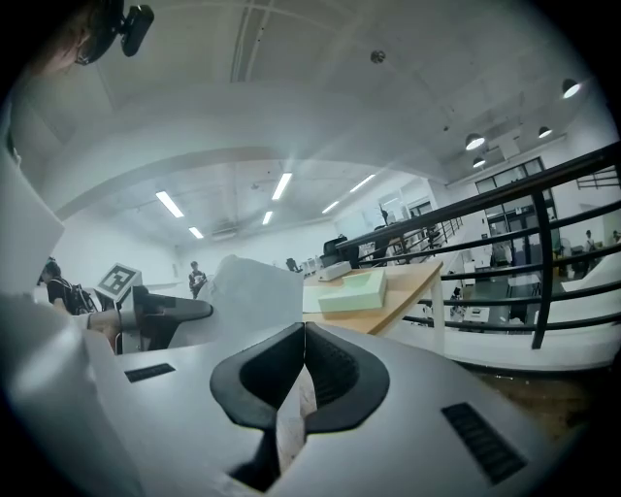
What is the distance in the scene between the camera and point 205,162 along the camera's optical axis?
1204mm

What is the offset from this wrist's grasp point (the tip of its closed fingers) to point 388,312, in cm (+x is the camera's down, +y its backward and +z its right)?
(14.9, -31.1, 26.5)

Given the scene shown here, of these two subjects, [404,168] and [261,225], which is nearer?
[404,168]

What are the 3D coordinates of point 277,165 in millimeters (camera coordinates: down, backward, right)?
(-2095, -3354, -754)

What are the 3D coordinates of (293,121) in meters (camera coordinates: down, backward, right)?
(-1.293, -1.215, -0.148)

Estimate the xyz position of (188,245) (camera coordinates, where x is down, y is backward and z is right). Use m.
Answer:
(-0.150, -4.538, -4.383)

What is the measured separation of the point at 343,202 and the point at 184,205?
5.557 metres

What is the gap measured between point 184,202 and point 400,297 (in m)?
4.740

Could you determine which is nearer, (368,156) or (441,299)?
(441,299)

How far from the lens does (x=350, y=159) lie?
2.074 metres

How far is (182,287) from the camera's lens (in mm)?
4298

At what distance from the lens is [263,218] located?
5301 mm

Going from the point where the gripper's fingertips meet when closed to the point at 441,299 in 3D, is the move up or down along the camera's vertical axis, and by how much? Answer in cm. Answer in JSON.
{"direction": "down", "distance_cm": 22.6}

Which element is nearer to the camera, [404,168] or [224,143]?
[224,143]

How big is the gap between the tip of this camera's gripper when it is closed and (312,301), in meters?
0.676

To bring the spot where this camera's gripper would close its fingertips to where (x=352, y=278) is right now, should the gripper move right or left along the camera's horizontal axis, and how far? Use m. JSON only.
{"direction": "right", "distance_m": 0.259}

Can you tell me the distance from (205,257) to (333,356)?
5847 millimetres

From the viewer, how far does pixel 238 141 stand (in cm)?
115.9

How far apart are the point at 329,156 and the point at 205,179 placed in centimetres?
287.6

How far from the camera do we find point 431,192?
156.89 inches

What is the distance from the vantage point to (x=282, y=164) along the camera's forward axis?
3.358m

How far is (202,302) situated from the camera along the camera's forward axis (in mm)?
196

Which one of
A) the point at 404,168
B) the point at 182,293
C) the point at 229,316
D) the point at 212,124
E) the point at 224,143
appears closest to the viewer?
the point at 229,316

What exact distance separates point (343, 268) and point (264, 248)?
14.342 feet

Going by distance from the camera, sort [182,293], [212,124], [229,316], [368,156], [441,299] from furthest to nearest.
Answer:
[182,293]
[368,156]
[212,124]
[441,299]
[229,316]

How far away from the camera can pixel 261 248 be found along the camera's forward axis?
512.8cm

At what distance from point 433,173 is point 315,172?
146.10 inches
